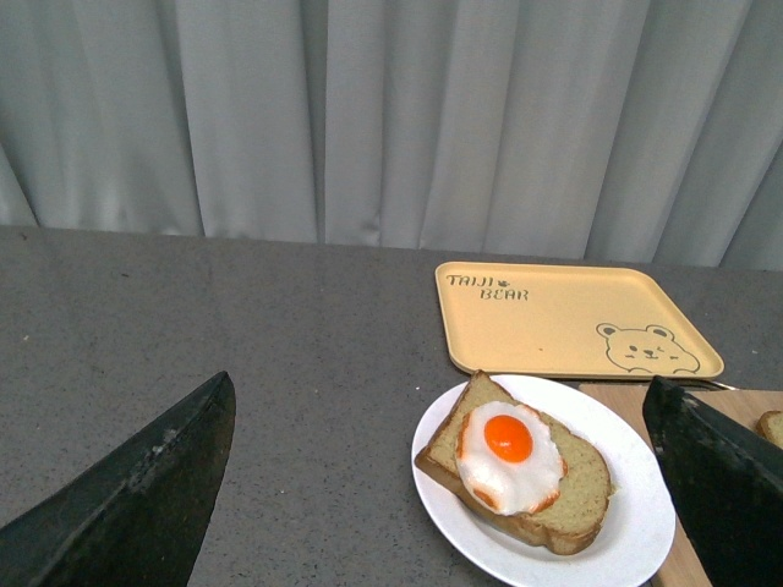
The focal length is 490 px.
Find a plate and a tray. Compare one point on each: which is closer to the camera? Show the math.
Plate: at (631, 544), depth ~ 34.5 cm
Tray: at (547, 321), depth ~ 61.1 cm
Compare the depths: 34.5 < 61.1
Answer: plate
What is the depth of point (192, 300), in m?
0.606
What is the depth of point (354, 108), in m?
0.624
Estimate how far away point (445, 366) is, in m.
0.530
